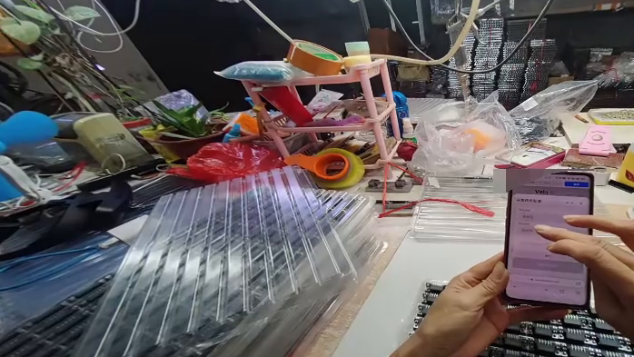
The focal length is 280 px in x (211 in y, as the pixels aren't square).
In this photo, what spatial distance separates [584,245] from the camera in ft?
0.465

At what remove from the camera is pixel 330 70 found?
0.608 meters

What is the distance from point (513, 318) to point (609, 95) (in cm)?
293.2

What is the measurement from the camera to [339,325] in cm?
37.2

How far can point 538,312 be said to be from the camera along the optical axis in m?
0.204

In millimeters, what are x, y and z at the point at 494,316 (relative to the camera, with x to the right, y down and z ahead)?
(155, 170, 221)

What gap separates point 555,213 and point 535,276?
7.9 centimetres

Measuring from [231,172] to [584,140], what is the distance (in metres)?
0.903

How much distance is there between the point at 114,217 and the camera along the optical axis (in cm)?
69.4

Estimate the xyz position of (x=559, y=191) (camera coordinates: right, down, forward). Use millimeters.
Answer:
(213, 16, 201)

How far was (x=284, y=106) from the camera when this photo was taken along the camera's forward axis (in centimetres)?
68.8

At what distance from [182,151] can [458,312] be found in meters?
0.925

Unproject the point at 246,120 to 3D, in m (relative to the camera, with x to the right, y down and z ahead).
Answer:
(-0.176, -0.213, 0.915)

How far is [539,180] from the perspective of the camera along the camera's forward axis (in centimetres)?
21.2

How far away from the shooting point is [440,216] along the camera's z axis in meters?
0.480

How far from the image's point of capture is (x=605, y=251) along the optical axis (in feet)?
0.429
